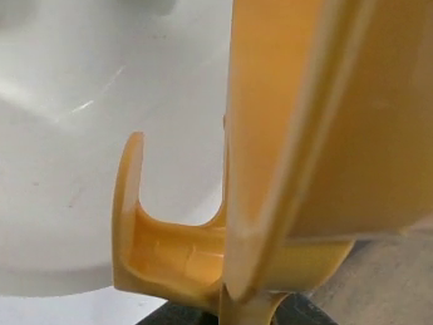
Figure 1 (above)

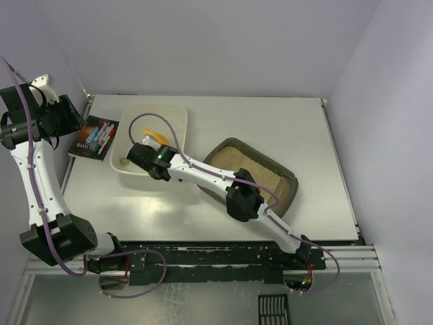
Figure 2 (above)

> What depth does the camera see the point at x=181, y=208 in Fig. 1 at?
Around 0.243 m
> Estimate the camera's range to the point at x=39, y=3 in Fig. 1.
Around 0.190 m
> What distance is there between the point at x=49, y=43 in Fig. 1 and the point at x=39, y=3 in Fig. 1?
Around 0.014 m
